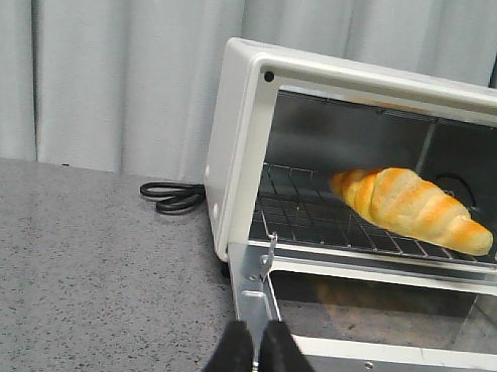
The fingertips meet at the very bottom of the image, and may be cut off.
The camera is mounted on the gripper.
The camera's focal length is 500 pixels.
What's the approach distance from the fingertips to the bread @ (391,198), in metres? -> Approx. 0.314 metres
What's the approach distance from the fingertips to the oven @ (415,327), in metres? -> Approx. 0.282 metres
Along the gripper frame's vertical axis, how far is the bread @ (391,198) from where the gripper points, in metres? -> Down: 0.066 metres
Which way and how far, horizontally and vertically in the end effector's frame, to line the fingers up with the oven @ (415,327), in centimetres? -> Right: 14.4 centimetres, then down: 17.6 centimetres
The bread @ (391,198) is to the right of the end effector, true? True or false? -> True
